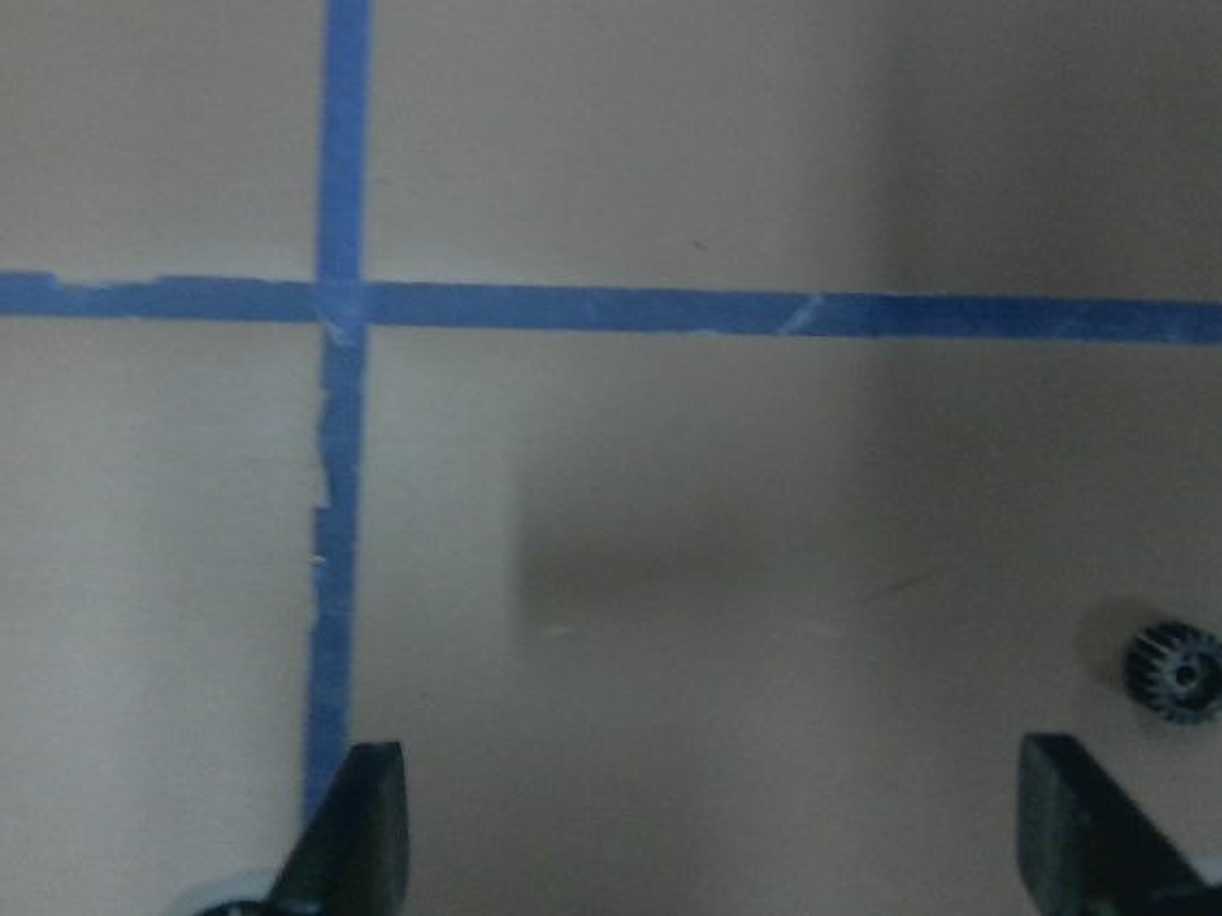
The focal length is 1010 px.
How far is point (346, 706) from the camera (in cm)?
22.8
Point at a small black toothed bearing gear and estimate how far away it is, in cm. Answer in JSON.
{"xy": [1181, 671], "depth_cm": 23.1}
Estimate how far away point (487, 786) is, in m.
0.231
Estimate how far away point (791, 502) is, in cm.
23.0
